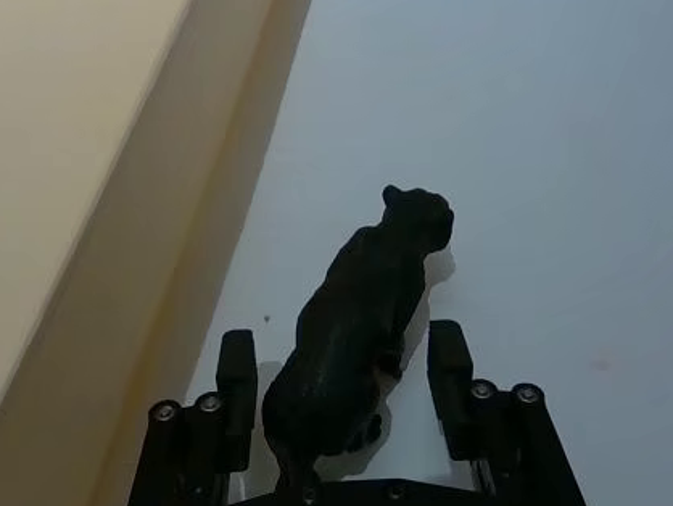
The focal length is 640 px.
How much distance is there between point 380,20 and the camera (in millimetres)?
271

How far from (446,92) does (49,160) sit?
15.9 cm

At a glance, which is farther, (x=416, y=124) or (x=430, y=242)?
(x=416, y=124)

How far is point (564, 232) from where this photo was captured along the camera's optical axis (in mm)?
220

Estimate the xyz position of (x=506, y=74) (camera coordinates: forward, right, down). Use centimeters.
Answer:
(25.4, 6.9, -7.2)

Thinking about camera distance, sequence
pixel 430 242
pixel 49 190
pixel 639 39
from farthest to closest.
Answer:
1. pixel 639 39
2. pixel 49 190
3. pixel 430 242

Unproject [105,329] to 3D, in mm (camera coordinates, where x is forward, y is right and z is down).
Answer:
(160, -58, 19)

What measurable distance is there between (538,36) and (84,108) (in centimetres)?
19.2

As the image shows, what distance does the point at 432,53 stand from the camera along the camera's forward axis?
0.261 m

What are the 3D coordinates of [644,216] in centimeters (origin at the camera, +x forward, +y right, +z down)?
(22.1, 10.7, -1.3)

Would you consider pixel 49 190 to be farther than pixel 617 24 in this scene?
No

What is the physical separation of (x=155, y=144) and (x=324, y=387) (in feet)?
0.251

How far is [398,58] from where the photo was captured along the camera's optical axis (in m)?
0.260

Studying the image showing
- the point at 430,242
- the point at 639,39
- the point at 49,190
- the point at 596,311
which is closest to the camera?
the point at 430,242

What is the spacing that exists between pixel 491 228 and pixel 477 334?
0.040 metres

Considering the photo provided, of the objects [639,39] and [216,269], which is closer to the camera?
[216,269]

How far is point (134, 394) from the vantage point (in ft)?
0.630

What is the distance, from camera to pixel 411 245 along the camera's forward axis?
0.583 ft

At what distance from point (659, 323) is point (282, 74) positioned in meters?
0.167

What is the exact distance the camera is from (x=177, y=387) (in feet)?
0.652

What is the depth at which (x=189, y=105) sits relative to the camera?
0.607 feet

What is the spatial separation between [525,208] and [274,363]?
0.103 metres

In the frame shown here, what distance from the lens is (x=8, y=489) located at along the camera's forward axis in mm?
128
